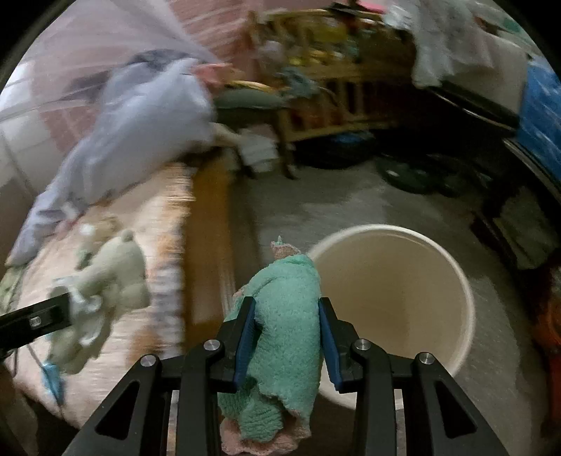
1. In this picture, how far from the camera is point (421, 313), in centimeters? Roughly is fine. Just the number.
33
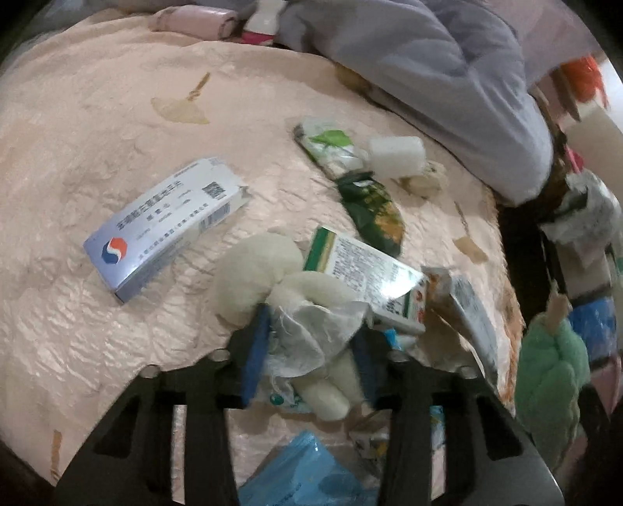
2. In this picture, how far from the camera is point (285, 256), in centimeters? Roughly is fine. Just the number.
14
